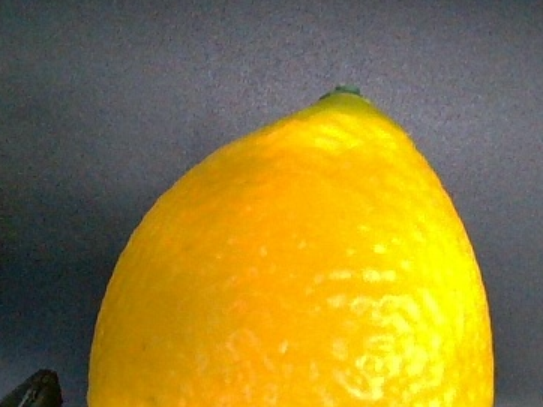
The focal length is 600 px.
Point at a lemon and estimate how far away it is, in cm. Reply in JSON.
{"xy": [296, 359], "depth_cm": 6.8}
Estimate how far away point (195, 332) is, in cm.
7.1
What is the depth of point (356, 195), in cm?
7.4
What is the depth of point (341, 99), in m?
0.092
